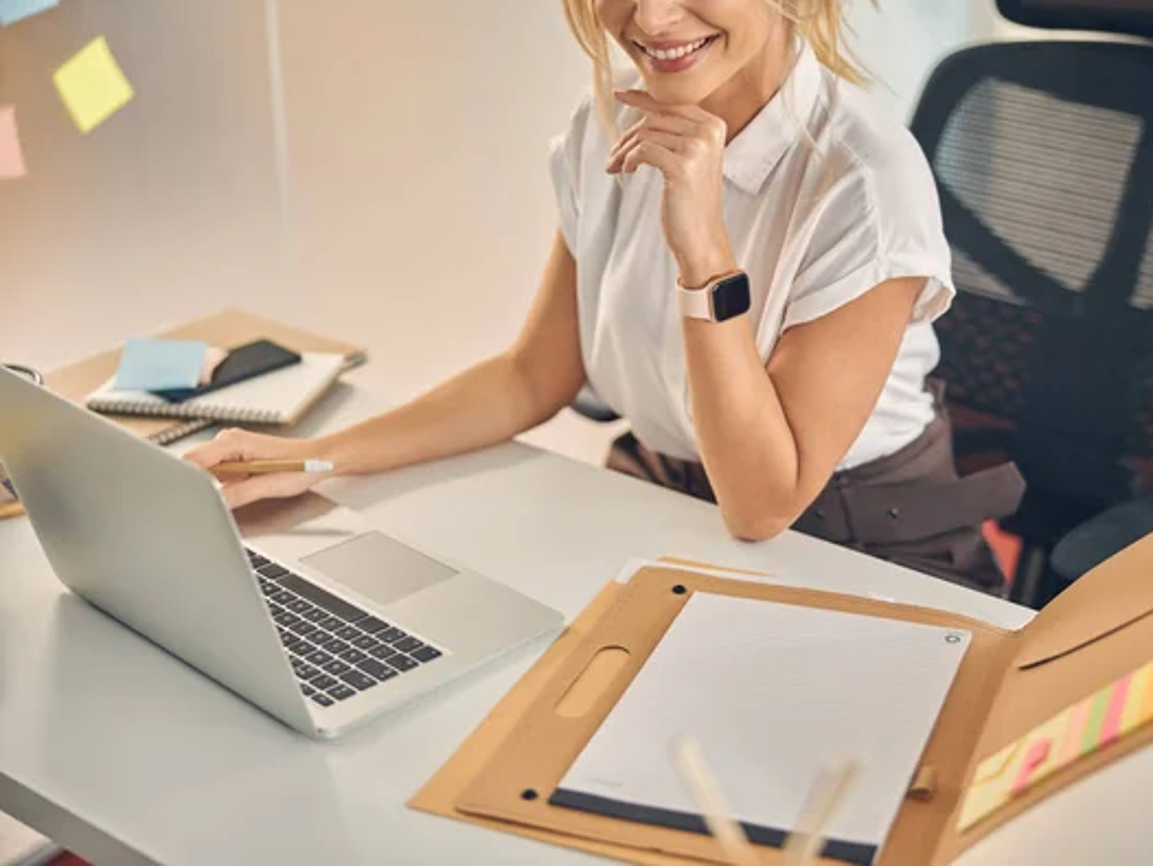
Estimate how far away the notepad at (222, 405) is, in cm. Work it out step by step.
Edges: (85, 400), (349, 365)
Actual size across the view ≈ 26.2 cm
Size in pixels = √((349 − 85)² + (400 − 365)²) = 266 px
Focal length ≈ 1580 px
Distance from the camera = focal length × actual size / size in pixels = 1580 × 26.2 / 266 = 155.6 cm
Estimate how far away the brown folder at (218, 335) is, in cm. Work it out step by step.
Edges: (44, 383), (366, 353)
Actual size across the view ≈ 34.4 cm
Size in pixels = √((366 − 44)² + (383 − 353)²) = 323 px
Distance from the camera = focal length × actual size / size in pixels = 1580 × 34.4 / 323 = 168.3 cm
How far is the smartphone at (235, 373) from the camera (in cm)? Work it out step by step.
Edges: (155, 395), (291, 349)
Actual size across the view ≈ 14.7 cm
Size in pixels = √((291 − 155)² + (395 − 349)²) = 144 px
Distance from the camera = focal length × actual size / size in pixels = 1580 × 14.7 / 144 = 161.3 cm
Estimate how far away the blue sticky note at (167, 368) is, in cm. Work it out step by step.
Edges: (118, 364), (206, 367)
Actual size across the view ≈ 8.8 cm
Size in pixels = √((206 − 118)² + (367 − 364)²) = 88 px
Distance from the camera = focal length × actual size / size in pixels = 1580 × 8.8 / 88 = 158.0 cm
